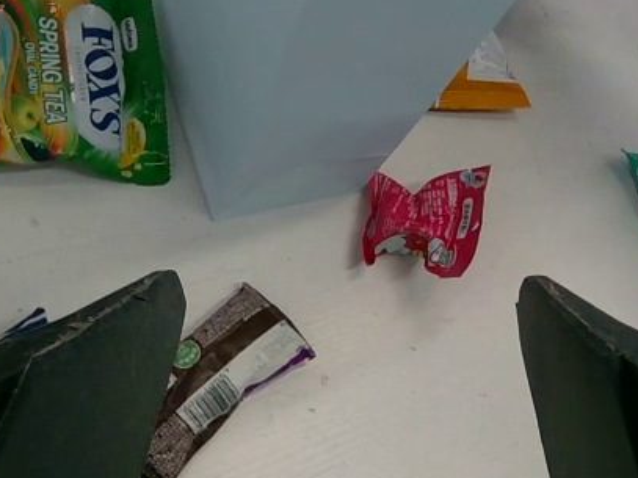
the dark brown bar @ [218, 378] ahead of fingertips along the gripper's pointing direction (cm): 6
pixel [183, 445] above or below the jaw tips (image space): below
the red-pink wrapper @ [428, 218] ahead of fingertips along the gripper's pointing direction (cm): 18
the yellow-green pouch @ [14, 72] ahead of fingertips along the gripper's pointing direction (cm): 20
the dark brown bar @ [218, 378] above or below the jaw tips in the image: below
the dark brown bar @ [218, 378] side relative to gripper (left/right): left
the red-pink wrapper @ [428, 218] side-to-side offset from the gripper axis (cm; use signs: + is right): 4
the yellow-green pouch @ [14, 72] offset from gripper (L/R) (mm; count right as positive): -194
